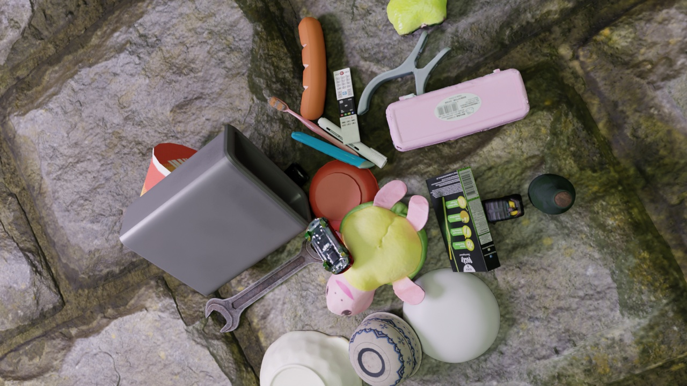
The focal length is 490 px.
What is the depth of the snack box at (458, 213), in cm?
72.4
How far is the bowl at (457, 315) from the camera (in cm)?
75.3
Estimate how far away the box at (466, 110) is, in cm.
72.3
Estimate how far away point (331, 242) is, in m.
0.71
